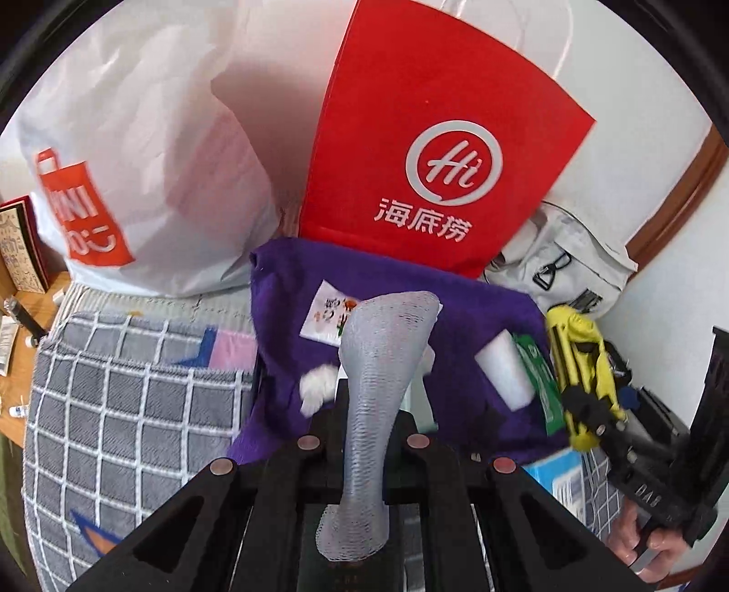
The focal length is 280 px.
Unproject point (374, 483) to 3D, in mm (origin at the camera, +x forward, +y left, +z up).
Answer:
(68, -4, -46)

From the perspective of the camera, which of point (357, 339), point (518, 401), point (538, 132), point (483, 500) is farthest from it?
point (518, 401)

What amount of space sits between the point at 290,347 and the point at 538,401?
0.282 metres

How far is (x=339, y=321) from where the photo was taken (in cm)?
25.8

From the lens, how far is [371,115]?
16.4 centimetres

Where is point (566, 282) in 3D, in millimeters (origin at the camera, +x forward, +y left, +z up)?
(313, -289, 48)

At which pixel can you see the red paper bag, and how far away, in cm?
(438, 150), 18.7 cm

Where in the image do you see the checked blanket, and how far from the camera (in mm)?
(128, 410), 162 mm

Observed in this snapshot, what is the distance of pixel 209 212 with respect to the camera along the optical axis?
0.521 feet

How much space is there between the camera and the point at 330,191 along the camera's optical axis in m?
0.225

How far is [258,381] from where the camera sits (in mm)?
189

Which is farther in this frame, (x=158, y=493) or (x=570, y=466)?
(x=570, y=466)

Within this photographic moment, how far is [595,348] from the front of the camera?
155 mm

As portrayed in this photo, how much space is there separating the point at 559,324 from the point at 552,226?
7.52 inches

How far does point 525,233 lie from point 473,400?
220mm

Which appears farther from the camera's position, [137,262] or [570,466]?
[570,466]

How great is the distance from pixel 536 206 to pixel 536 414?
0.775 feet

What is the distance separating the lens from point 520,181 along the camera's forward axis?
20.5cm

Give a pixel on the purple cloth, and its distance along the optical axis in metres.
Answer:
(467, 318), 0.318 metres

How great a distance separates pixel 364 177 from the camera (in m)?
0.212
